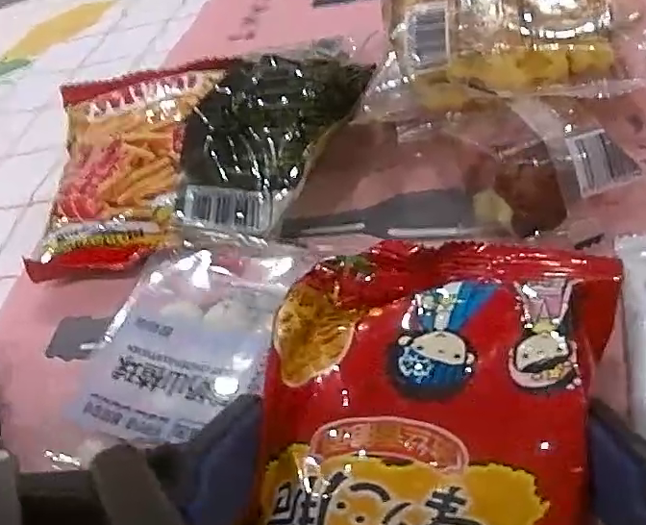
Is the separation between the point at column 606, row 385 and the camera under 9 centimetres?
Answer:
No
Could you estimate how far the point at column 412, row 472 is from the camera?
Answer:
11.9 centimetres
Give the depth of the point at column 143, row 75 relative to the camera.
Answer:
28.5 centimetres
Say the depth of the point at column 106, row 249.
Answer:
25.0 centimetres
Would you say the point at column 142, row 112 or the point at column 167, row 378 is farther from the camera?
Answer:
The point at column 142, row 112
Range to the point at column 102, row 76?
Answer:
40.6 centimetres
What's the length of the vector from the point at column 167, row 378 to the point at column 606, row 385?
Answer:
11.3 centimetres
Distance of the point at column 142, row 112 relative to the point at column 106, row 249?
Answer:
5.6 centimetres
